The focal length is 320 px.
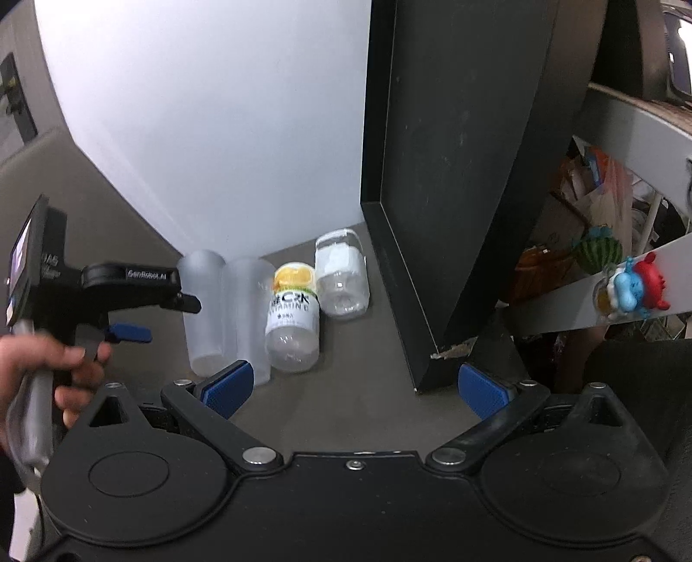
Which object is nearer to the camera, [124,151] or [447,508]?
[447,508]

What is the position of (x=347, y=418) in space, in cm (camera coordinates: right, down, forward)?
(-0.8, 12.3, 29.6)

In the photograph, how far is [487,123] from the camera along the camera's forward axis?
0.617 feet

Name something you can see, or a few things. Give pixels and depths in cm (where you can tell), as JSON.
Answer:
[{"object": "white label", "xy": [341, 258], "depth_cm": 37.6}, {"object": "orange label", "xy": [292, 316], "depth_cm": 33.9}, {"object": "cups", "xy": [203, 311]}, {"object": "black panel", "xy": [433, 194], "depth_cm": 30.3}]

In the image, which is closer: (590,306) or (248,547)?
(248,547)

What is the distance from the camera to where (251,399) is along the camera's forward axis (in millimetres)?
335

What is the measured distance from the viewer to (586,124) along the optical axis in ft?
0.47

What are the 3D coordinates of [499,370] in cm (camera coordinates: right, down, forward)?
(14.5, 8.0, 29.6)

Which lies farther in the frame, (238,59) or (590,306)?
(238,59)

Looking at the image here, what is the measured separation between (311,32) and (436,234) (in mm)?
325

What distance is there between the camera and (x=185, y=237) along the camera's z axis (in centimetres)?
51.8

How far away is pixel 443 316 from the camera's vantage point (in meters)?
0.29

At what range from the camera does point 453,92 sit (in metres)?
0.23

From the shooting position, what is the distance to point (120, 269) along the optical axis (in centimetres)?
18.4

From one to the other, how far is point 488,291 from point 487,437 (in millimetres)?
149

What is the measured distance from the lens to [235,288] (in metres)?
0.39

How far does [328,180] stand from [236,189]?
151 millimetres

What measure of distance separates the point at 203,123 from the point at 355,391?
42.6 cm
